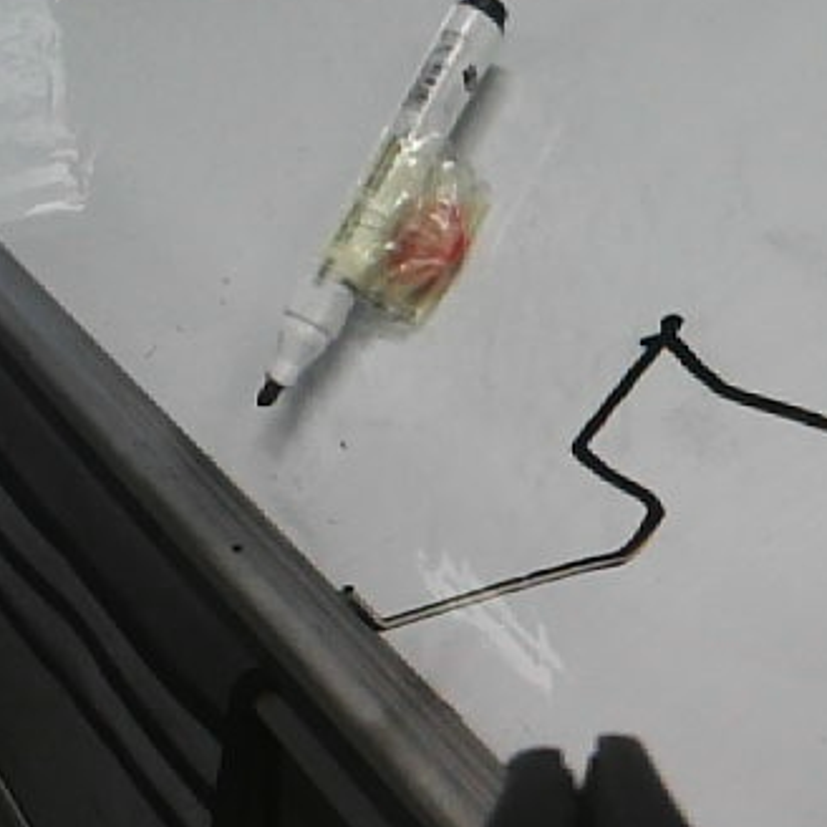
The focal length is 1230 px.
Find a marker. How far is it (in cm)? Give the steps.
Location: (465, 46)
Opposite edges: (289, 384), (501, 0)
Span in pixels = √((501 − 289)² + (384 − 0)²) = 439 px
Real span ≈ 12.8 cm
Distance from the camera = focal length × real span / span in pixels = 1230 × 12.8 / 439 = 35.9 cm
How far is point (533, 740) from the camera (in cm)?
28.9
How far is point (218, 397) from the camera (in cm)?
36.5
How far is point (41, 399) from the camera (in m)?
0.412
